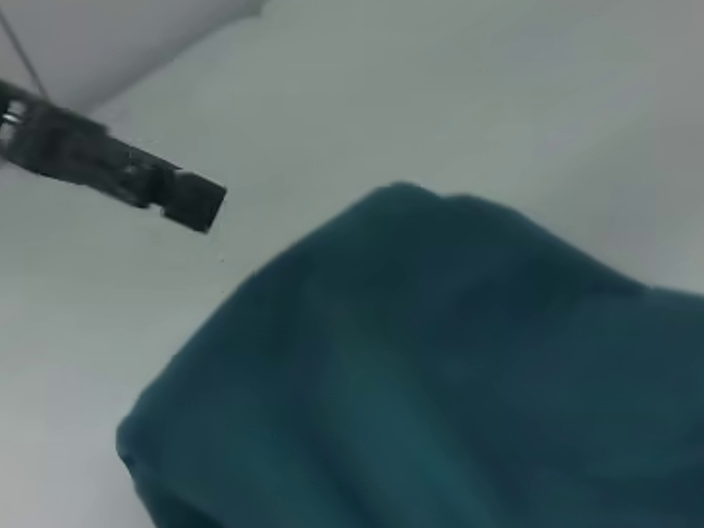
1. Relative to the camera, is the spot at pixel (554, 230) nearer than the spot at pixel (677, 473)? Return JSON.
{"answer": false}
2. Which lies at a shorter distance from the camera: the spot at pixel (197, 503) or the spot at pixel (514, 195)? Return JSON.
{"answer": "spot at pixel (197, 503)"}
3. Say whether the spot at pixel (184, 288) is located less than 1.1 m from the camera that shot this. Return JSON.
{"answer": true}
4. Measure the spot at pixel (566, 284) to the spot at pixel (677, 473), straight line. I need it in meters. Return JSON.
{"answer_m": 0.119}
